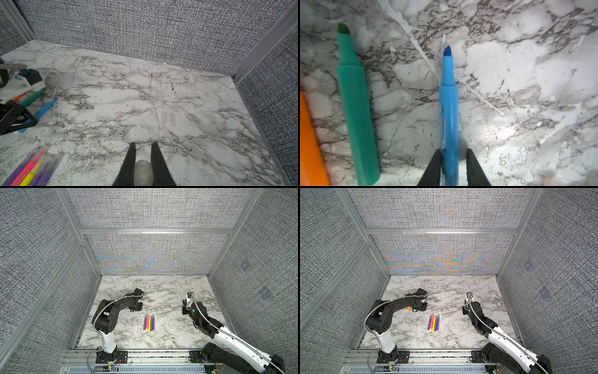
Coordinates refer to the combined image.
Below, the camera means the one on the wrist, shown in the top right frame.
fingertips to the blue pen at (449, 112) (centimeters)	4
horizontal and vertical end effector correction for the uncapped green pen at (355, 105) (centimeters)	7 to the left and 5 up
